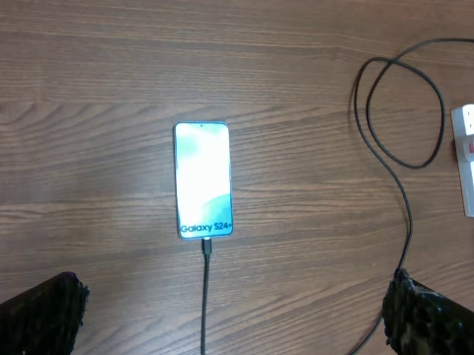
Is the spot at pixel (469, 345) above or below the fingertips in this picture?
below
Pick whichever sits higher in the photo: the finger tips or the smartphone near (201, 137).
the smartphone near (201, 137)
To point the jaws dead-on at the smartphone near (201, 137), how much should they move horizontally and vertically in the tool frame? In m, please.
0.051 metres left and 0.073 metres down
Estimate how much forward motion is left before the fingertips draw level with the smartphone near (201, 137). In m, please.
0.355 metres
